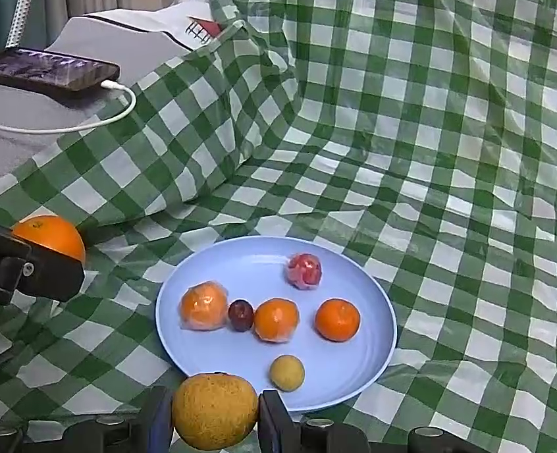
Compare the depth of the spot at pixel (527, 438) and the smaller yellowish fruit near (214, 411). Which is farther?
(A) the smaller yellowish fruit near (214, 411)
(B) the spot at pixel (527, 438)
B
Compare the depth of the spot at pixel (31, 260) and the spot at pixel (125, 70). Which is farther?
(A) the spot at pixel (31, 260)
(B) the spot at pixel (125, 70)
B
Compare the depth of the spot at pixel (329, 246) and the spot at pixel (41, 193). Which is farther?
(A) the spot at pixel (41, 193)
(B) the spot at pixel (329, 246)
B
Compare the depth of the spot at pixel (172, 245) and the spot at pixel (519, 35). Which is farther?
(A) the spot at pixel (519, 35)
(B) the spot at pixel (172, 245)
A
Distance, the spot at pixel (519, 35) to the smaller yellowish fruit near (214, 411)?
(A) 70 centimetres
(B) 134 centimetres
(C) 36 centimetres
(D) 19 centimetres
A
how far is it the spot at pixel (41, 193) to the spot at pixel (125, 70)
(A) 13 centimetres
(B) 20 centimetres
B
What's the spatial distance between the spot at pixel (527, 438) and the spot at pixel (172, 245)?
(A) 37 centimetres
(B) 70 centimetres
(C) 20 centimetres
A
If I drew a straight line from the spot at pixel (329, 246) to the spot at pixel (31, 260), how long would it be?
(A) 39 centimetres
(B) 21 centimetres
A
